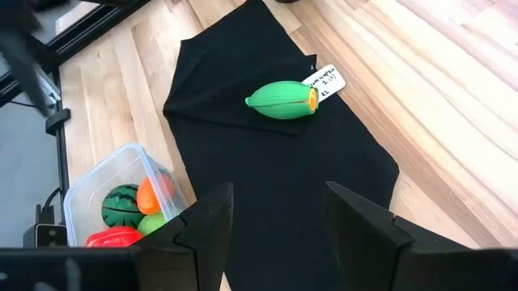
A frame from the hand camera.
In this photo, which edge of the white tag at (326, 80) faces toward the red toy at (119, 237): left or right?
left
In a NumPy image array indexed as img[row, col] with row 0 at the top, is the row index of the red toy larger than that of the white tag at (326, 80)?
yes
If the red toy were turned to face away from the white tag at (326, 80), which way would it face in the image, left or right?
left
